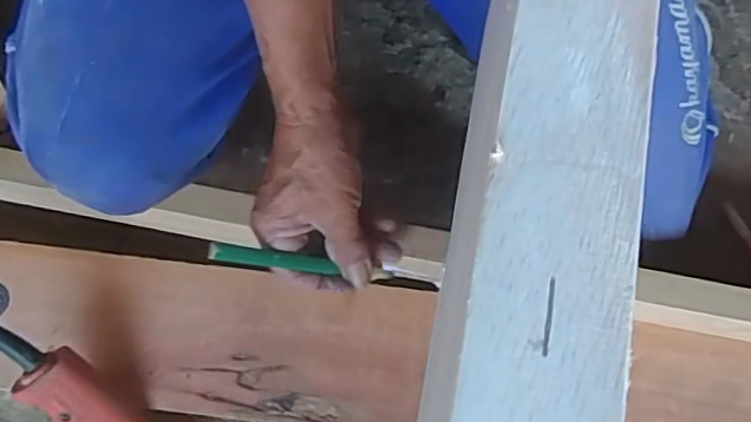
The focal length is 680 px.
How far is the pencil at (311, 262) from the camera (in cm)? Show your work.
Edge pixels: (208, 251), (392, 276)
Physical size parallel to the image plane ≈ 12.5 cm
Size in the image = √((392 - 208)² + (276 - 251)²) = 186 px
Depth = focal length × physical size / size in the image = 680 × 12.5 / 186 = 45.7 cm
